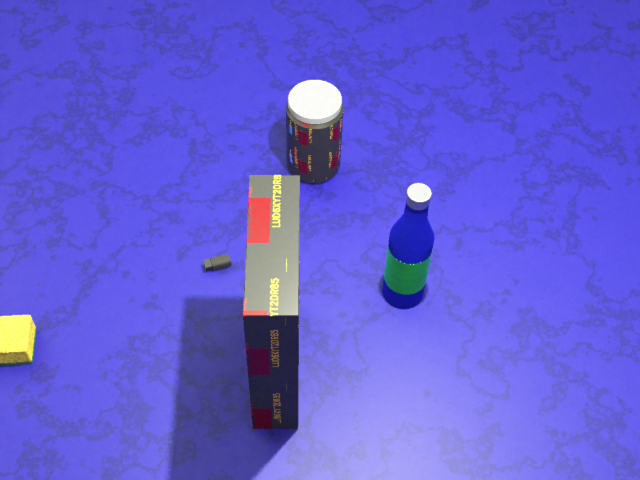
Q1. Next: the bottle at (409, 251) or the box at (272, 300), which is closer to the camera?
A1. the box

Q2. Can you tell how far the surface at (29, 317) is from the camera, in centimeters? No need to be exact. Don't use digits.
A2. one hundred thirty-two centimetres

Q3. How far off is the jar at (314, 131) from whoever took this picture, in centimeters? No need to be exact. Don't use digits.
A3. one hundred forty-one centimetres

